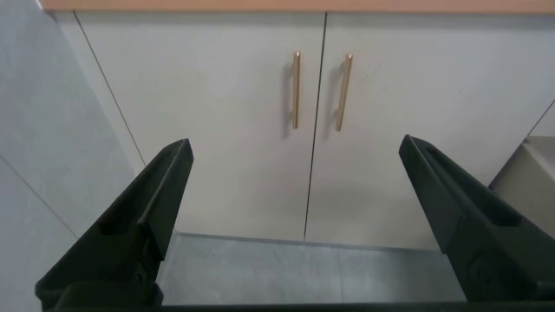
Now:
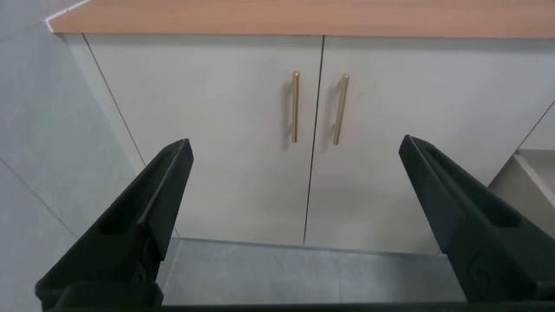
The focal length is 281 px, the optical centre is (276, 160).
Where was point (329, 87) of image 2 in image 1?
[331, 69]
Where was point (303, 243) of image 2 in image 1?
[303, 239]
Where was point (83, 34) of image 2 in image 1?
[75, 12]
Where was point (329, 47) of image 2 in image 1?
[331, 23]
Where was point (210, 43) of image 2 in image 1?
[207, 22]
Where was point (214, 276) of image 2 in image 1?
[212, 273]
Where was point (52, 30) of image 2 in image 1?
[41, 7]
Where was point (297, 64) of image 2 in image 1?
[298, 43]
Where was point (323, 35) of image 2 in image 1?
[326, 11]
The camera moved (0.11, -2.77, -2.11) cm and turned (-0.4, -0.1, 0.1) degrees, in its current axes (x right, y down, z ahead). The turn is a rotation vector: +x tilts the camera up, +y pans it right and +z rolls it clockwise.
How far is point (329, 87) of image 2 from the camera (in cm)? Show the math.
Same point in image 1: (331, 69)
Lens distortion: small
Without the rotation = (331, 69) rotated by (0.4, 0.1, -0.1) degrees = (331, 67)
Parallax in y = 67 − 87 = -20 px
Pixels from centre = 67 − 160 = -93 px
Depth = (focal length × move down − pixels from centre × move ahead) ÷ parallax = (281 × (-2.77) − (-93) × (-2.11)) ÷ (-20) = (-778.37 − 196.23) ÷ (-20) = -974.6 ÷ (-20) = 48.7 cm
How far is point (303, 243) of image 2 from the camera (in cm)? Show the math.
Same point in image 1: (303, 239)
Lens distortion: small
Without the rotation = (303, 239) rotated by (0.4, 0.1, -0.1) degrees = (304, 237)
Parallax in y = 237 − 243 = -6 px, too small to triangulate
Estimated depth ≈ 86.7 cm
